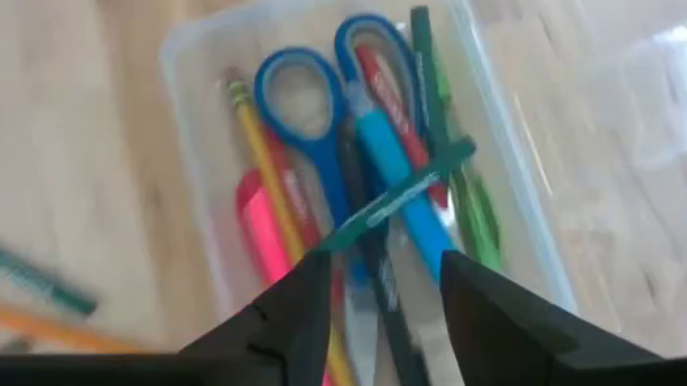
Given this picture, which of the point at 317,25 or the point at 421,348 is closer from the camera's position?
the point at 421,348

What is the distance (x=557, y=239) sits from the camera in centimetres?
19.4

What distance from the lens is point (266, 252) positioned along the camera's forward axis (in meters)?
0.19

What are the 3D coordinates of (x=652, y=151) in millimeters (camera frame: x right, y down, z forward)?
(145, -19, 196)

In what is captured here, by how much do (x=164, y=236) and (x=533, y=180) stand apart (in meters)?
0.18

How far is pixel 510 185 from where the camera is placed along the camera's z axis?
0.648ft

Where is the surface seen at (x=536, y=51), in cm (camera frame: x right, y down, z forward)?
(9.4, -6.9, 20.5)

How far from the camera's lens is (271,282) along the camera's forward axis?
7.43 inches

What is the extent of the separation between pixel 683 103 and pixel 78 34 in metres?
0.30

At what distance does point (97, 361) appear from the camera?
0.04 metres

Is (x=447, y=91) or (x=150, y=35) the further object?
(x=150, y=35)

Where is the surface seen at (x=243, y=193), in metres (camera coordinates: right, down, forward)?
(-0.046, 0.000, 0.195)

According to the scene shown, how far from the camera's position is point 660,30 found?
7.98 inches

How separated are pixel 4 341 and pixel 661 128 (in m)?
0.33

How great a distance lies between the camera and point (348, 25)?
20.1 cm

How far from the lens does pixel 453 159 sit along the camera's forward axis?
170mm

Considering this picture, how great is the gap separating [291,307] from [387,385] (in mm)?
137

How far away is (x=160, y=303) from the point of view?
0.656 ft

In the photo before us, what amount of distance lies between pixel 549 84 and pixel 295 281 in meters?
0.17

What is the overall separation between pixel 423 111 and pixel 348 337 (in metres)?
0.11
